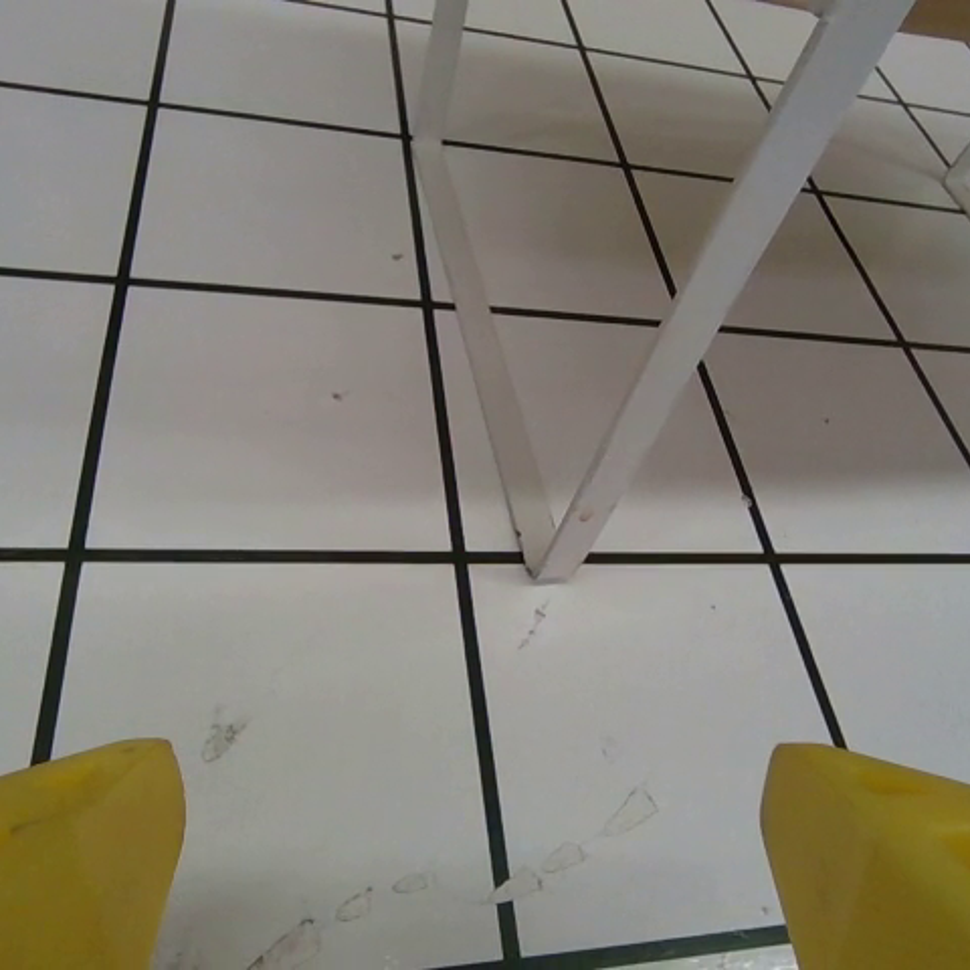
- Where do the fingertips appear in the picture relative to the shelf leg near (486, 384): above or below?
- Below
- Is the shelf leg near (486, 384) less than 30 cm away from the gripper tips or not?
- Yes
